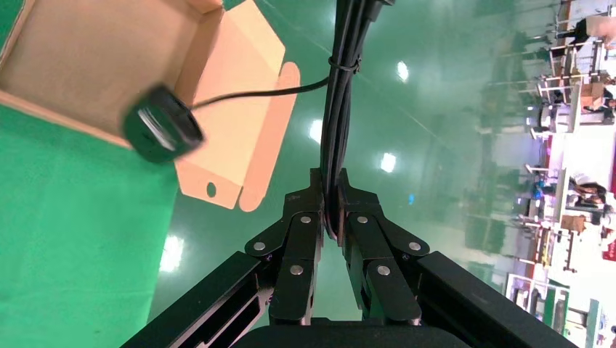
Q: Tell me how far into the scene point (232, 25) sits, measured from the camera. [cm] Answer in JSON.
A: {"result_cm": 45.6}
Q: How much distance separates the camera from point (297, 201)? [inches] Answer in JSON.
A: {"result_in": 5.2}
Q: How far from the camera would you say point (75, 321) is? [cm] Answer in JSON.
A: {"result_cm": 38.2}
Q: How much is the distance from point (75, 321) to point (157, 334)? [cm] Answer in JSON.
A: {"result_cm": 42.4}
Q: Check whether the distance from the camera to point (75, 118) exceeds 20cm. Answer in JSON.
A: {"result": true}
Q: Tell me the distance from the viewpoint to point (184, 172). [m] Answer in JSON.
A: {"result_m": 0.456}
